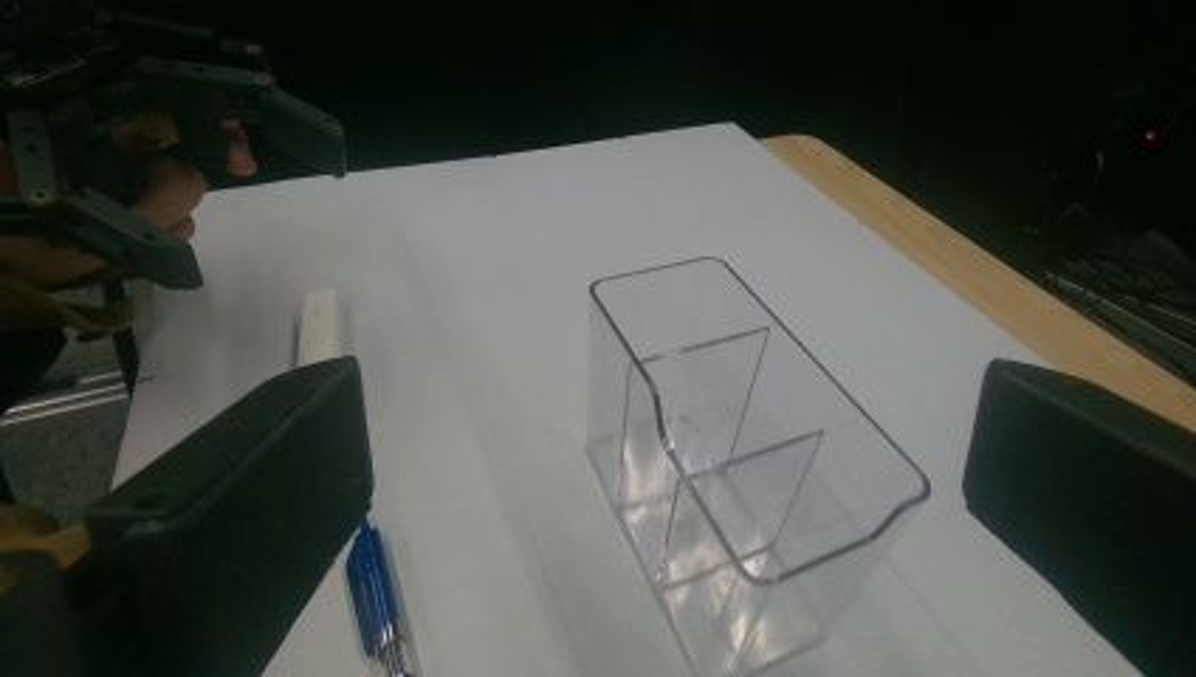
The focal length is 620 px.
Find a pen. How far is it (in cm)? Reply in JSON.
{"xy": [368, 568], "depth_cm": 24.9}
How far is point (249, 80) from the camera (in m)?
0.26
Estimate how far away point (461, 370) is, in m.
0.35
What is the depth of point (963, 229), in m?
1.46
